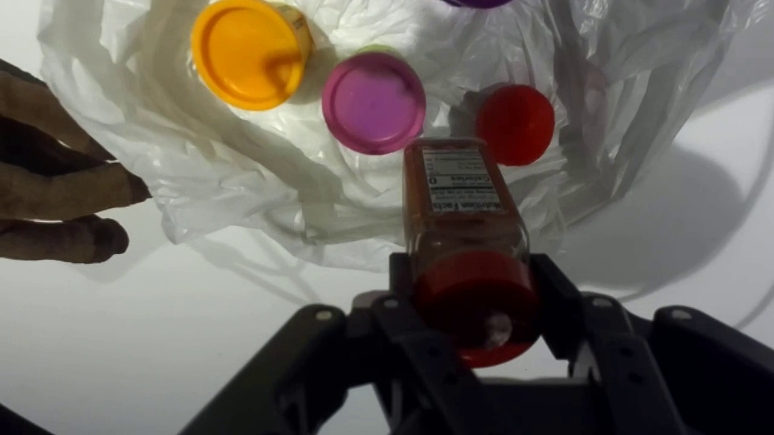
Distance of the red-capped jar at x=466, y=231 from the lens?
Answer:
about 15.6 cm
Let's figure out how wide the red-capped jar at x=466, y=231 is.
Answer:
about 4.1 cm
